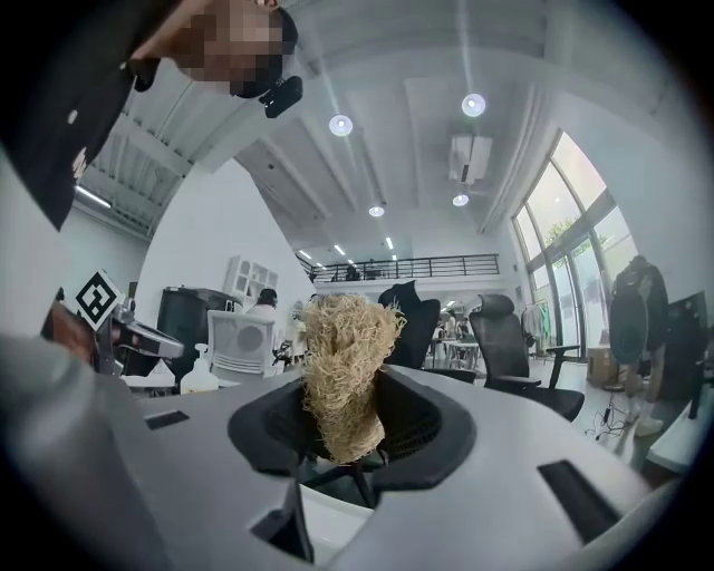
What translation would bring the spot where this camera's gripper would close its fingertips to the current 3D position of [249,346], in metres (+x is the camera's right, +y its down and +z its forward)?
(-0.691, 0.369, 0.849)

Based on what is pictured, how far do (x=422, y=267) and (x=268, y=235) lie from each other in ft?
16.254

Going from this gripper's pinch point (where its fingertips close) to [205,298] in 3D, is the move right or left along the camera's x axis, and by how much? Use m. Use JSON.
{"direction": "left", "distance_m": 1.203}

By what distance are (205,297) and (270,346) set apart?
72.9cm

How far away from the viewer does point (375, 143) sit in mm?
4034

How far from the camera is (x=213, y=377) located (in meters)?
0.317

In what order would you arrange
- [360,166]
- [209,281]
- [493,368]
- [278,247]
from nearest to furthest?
[493,368]
[209,281]
[278,247]
[360,166]

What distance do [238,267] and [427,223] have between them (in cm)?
639.7

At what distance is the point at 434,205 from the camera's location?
19.209 feet

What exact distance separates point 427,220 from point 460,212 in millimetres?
1386

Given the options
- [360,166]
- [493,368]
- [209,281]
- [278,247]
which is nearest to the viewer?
[493,368]

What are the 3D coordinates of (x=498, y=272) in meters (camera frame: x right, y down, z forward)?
(4.886, -0.317, 4.798)

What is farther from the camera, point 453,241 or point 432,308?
point 453,241

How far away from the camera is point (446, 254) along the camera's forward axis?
5.577 metres

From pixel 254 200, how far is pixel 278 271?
159.2cm

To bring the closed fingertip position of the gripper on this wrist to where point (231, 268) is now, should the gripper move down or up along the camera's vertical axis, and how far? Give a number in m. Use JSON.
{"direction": "up", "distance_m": 0.284}

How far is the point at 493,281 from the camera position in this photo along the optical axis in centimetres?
463.9

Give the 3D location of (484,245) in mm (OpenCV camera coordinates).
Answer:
(4648, -1303, 5169)

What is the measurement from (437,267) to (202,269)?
6.281 meters

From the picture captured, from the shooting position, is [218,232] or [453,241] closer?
[218,232]

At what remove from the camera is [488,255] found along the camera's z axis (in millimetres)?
5032

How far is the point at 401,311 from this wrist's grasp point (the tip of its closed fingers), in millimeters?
878

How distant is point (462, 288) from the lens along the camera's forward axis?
497.2cm

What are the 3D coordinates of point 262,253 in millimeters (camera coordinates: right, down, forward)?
(-1890, -570, 3133)

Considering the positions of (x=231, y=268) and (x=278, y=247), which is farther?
(x=278, y=247)

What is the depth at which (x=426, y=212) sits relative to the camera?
615.8 centimetres

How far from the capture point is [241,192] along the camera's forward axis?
261.6 centimetres
